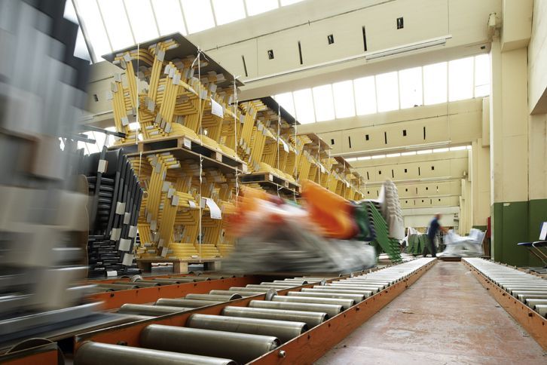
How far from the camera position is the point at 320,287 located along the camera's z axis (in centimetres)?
355

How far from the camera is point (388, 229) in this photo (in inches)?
337

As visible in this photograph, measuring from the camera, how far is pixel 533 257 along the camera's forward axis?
29.4 feet

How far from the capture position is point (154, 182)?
632 cm

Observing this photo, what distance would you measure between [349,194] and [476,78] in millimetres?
7839

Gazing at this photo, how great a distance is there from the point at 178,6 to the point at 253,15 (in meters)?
3.37

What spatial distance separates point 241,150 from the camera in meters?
9.75

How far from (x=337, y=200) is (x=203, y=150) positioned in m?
2.68

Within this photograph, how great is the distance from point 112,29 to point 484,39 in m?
13.3

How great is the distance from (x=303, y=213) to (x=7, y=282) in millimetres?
3873

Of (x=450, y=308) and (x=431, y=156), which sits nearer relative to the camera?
(x=450, y=308)

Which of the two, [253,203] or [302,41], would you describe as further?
[302,41]

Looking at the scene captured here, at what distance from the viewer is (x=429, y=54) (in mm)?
9820

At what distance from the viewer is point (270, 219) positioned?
4.72 meters

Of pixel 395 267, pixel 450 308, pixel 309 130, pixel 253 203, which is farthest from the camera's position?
pixel 309 130

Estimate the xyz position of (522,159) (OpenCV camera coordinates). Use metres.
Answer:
(6.04, -0.56, 9.42)

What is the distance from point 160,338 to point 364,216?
521 cm

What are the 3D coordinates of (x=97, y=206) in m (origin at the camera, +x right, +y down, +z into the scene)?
(-2.19, 0.30, 4.83)

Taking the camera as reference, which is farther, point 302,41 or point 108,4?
point 108,4

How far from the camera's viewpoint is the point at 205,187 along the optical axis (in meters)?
8.13

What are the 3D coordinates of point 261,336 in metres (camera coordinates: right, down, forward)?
(-0.05, 0.64, 1.62)

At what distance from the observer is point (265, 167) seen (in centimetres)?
984

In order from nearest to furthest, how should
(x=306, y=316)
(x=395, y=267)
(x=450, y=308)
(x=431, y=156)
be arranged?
(x=306, y=316) < (x=450, y=308) < (x=395, y=267) < (x=431, y=156)
